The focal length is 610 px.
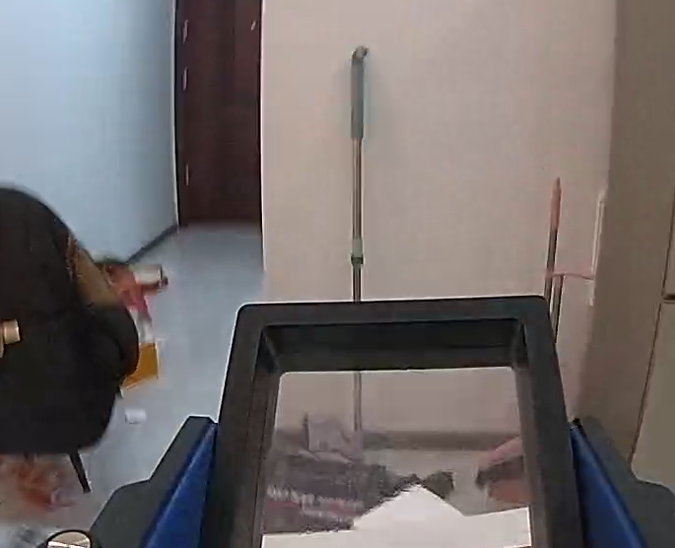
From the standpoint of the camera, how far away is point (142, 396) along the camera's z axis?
217.9cm

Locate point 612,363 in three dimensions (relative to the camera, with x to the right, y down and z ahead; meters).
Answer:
(0.715, 0.237, 1.458)

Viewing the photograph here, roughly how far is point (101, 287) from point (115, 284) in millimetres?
1332

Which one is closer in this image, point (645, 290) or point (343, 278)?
point (645, 290)

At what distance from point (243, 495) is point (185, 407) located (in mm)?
2132

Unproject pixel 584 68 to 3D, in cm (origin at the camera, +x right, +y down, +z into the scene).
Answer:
(65.1, -55.0, 145.2)

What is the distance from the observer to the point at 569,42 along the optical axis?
1438 mm

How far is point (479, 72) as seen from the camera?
1494mm

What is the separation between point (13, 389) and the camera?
4.165ft

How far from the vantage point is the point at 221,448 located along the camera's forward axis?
0.115 meters

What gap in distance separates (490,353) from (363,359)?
2.8 cm

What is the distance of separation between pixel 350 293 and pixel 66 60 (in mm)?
2059

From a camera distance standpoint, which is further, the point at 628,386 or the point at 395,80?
the point at 395,80

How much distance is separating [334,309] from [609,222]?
1570mm

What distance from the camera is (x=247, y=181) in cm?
431.8

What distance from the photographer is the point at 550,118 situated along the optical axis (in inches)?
59.22

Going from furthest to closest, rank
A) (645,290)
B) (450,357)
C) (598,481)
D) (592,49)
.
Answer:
(592,49) → (645,290) → (450,357) → (598,481)

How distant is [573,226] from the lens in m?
1.579

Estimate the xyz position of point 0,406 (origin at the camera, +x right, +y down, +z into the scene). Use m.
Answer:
(-0.816, 0.316, 1.272)

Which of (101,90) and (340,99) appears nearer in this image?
(340,99)

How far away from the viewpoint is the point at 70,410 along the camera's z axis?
1.342 m

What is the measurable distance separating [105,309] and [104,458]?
0.684 meters

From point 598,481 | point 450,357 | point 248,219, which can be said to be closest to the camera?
point 598,481
